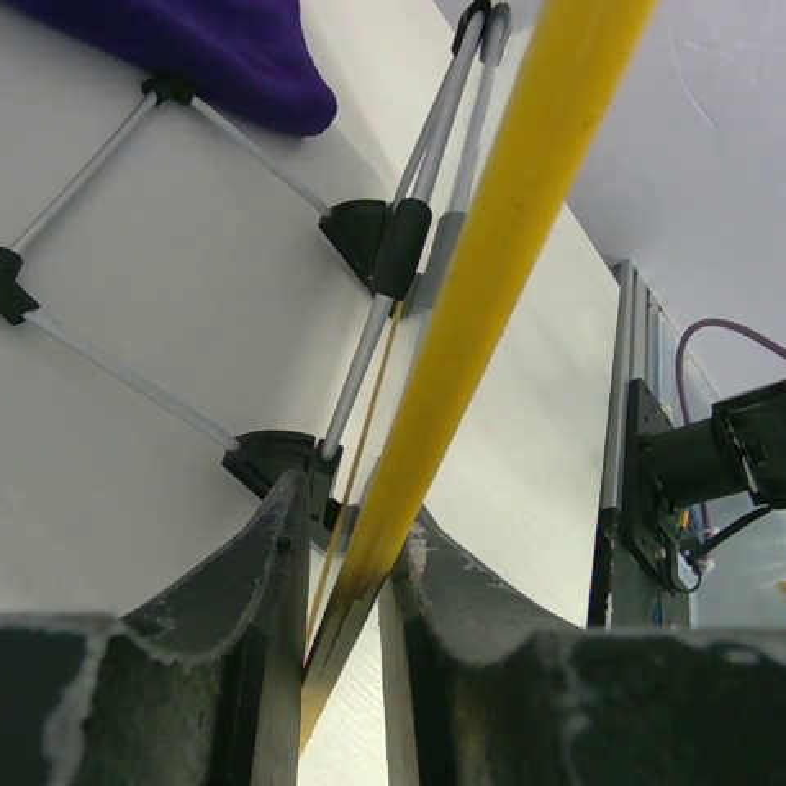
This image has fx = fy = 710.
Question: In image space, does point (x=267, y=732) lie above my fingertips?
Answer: No.

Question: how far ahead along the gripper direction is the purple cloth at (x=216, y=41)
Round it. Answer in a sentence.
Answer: Ignoring sideways offset, the purple cloth at (x=216, y=41) is ahead of the fingertips along the gripper's axis by 25 centimetres.

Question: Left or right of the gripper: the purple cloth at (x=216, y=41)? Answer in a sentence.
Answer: Relative to the gripper, the purple cloth at (x=216, y=41) is on the left.

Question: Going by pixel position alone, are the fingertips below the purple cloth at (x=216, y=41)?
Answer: Yes.

